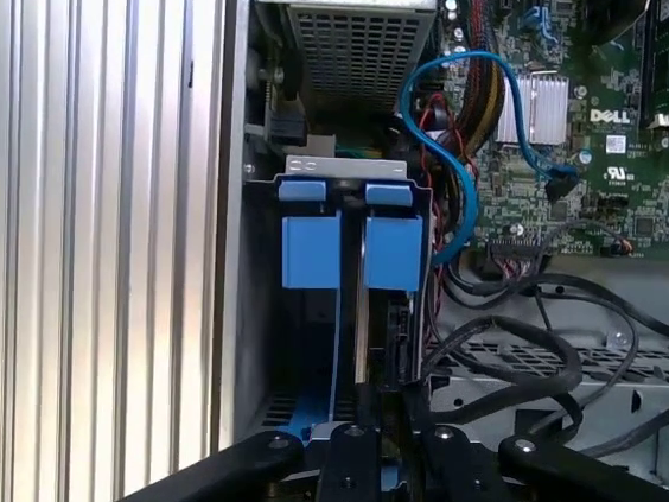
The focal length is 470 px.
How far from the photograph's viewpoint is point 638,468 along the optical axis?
22.6cm

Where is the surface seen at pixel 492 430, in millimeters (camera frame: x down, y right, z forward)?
(87, 77, 224)

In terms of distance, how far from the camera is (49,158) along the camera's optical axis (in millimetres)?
316

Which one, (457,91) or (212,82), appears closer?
(457,91)

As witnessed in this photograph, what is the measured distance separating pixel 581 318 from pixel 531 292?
46mm

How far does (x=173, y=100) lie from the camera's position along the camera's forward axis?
320mm

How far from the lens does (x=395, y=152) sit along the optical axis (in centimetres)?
25.1

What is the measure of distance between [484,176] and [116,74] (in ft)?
0.832

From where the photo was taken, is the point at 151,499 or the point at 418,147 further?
the point at 418,147

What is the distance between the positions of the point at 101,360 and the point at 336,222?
0.755 ft

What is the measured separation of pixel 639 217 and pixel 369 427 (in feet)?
0.928

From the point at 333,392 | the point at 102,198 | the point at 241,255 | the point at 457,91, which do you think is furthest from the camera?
the point at 102,198

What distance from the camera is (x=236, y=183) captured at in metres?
0.161

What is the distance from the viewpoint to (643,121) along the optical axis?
29.9cm

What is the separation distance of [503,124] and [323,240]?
0.617ft

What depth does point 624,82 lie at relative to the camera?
0.302m

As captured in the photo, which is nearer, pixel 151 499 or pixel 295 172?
pixel 151 499

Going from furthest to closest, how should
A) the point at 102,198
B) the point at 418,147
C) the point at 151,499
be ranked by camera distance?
the point at 102,198 → the point at 418,147 → the point at 151,499

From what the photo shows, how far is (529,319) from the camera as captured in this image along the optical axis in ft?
1.044

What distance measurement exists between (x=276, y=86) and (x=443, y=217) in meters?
0.106

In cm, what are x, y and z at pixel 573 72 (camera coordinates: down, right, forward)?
(-11.6, 15.6, 30.2)

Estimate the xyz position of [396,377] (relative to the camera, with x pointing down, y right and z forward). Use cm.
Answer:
(4.8, 2.4, 17.7)

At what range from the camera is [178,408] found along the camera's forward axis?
31.9cm
